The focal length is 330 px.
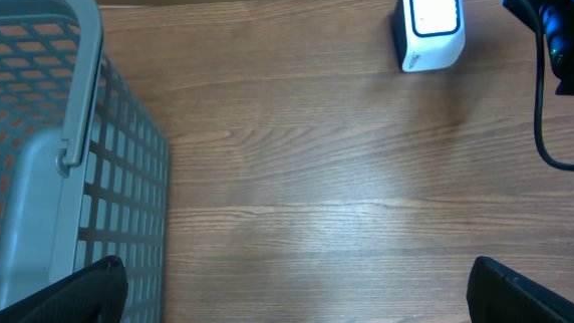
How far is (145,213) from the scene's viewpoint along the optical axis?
1.295ft

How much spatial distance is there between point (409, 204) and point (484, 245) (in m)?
0.12

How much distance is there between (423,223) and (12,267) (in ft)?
1.97

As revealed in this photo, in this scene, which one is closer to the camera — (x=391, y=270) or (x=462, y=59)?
(x=391, y=270)

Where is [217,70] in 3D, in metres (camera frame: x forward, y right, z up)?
(0.558, -0.119, 0.156)

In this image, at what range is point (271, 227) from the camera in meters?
0.48

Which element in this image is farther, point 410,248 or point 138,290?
point 410,248

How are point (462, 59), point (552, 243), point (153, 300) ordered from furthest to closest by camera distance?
point (462, 59) → point (552, 243) → point (153, 300)

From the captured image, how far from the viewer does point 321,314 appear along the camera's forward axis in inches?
17.73

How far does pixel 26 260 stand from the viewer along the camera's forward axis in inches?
18.78

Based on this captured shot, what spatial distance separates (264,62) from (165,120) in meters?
0.19

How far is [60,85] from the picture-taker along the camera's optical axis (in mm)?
409

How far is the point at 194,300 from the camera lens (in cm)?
46.5

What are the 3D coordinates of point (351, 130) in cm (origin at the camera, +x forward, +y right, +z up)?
(51.6, 10.3, 4.9)

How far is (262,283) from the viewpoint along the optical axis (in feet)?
1.53

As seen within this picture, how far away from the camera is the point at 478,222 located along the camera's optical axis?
18.46 inches

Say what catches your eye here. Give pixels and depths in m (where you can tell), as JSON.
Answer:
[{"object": "scanner", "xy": [431, 23], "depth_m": 0.480}, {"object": "grey basket", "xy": [38, 149], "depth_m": 0.514}, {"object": "black cable", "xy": [539, 128]}]

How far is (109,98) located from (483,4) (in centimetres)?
61.2
